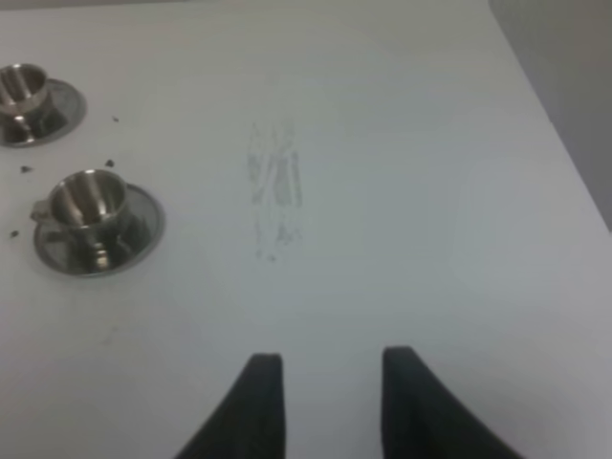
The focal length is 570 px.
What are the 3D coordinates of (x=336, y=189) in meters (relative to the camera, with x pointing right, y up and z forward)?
(0.028, 0.038, 0.503)

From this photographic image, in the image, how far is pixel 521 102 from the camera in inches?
22.90

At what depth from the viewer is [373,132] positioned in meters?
0.55

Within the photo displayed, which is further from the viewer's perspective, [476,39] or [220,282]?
[476,39]

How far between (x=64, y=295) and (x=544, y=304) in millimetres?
355

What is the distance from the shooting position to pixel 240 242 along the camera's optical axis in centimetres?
46.4

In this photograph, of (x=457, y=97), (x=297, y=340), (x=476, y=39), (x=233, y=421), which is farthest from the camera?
(x=476, y=39)

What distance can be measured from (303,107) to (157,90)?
150 mm

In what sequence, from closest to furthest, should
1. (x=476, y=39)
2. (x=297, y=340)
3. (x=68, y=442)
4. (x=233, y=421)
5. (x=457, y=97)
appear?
(x=233, y=421) < (x=68, y=442) < (x=297, y=340) < (x=457, y=97) < (x=476, y=39)

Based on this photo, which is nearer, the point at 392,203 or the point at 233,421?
the point at 233,421

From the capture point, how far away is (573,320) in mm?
423

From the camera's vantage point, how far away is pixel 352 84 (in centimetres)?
59.8

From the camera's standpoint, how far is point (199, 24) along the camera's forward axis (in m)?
0.66

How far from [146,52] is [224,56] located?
3.32 inches

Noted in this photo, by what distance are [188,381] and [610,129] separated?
453mm

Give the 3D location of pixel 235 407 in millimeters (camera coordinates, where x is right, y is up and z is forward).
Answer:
(-11, -28, 93)

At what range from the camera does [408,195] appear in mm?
499

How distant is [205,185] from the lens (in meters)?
0.50

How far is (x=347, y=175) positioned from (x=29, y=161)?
0.28m

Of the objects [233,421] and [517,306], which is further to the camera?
[517,306]

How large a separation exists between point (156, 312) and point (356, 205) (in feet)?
0.61

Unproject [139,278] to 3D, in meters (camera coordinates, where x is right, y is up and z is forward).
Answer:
(-0.125, -0.035, 0.440)

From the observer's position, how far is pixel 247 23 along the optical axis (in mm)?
667
